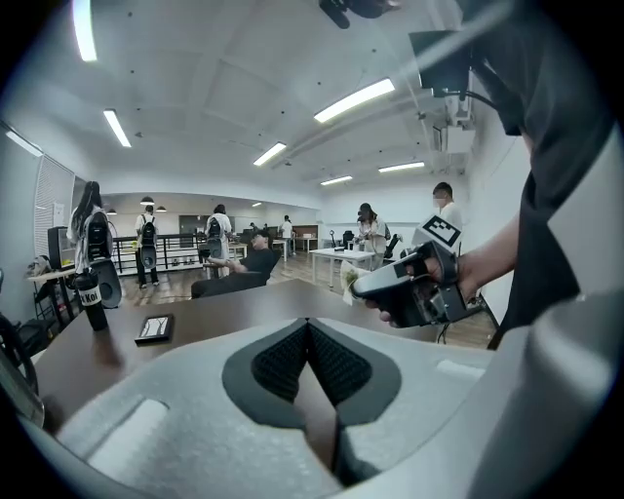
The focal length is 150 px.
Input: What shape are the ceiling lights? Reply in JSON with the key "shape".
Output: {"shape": "long, thin rectangle"}
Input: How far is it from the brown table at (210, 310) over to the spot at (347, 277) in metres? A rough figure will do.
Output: 0.6 m
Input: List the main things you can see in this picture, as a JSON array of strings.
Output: ["gripper jaws", "brown table", "dark cup or bottle with white lettering", "small dark rectangular item", "hand holding a gripper device with a black-and-white marker", "several people", "white table", "ceiling lights"]
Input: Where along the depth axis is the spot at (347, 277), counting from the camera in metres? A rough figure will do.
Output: 0.2 m
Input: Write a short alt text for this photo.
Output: Fisheye view from a gripper over a brown table in a bright room, with several people in the background and a hand holding another device.
